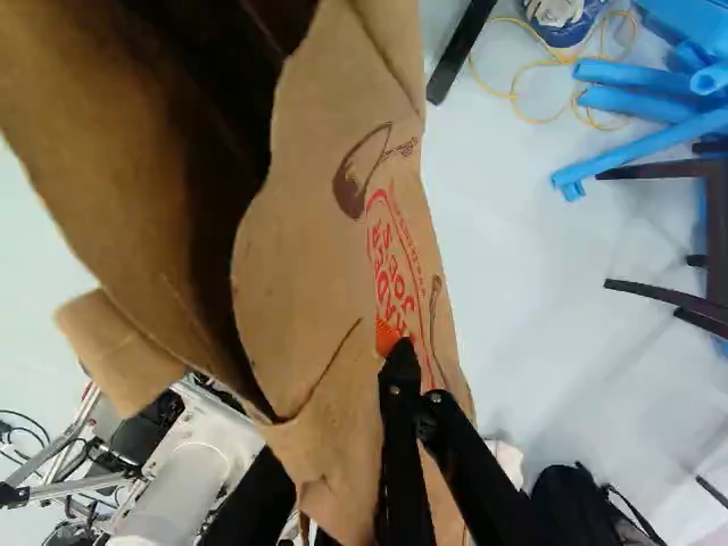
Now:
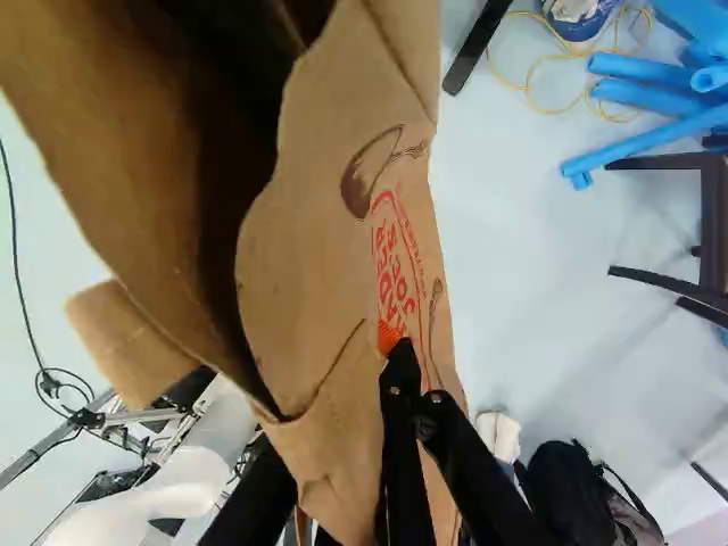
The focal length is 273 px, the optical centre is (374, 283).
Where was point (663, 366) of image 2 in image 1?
[663, 380]
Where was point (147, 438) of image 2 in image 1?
[94, 503]
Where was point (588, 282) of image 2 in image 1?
[583, 298]
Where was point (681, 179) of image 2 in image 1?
[674, 188]
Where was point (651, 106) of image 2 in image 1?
[640, 113]
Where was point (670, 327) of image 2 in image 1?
[668, 340]
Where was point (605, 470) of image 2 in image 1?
[611, 492]
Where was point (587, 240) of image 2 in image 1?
[581, 253]
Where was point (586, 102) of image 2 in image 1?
[573, 111]
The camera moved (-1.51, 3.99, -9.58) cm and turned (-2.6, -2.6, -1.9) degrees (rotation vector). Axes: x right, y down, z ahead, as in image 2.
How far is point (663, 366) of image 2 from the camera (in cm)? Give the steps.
In image 1: (663, 380)
Lens distortion: too large to triangulate
Depth by eye ≈ 129.9 cm
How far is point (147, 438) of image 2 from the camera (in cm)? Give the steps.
In image 1: (94, 503)
Lens distortion: too large to triangulate
Depth by eye ≈ 82.1 cm
